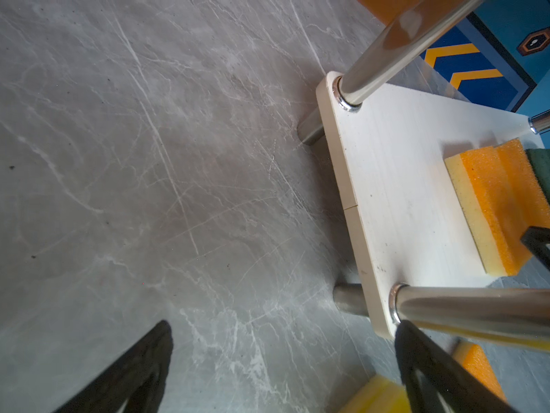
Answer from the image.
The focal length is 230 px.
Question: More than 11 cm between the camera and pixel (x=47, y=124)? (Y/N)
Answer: Y

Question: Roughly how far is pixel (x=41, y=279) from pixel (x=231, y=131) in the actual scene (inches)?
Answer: ~6.1 in

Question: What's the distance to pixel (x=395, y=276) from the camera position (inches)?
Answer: ~6.6 in

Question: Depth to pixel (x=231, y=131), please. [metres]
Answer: ~0.211 m

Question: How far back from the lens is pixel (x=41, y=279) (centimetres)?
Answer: ~13.9 cm

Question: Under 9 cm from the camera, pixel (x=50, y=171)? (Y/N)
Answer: N

